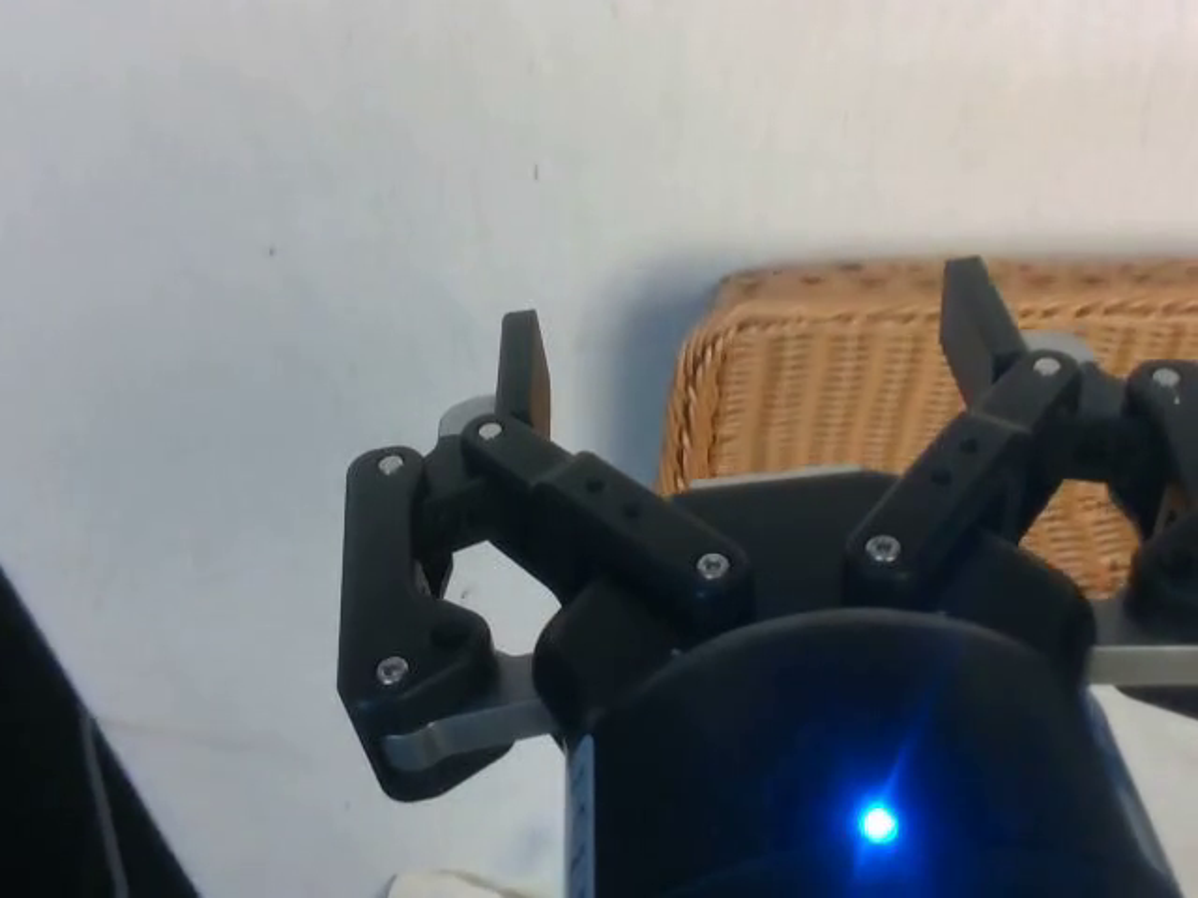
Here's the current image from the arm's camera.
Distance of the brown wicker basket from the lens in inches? Roughly 20.7 inches
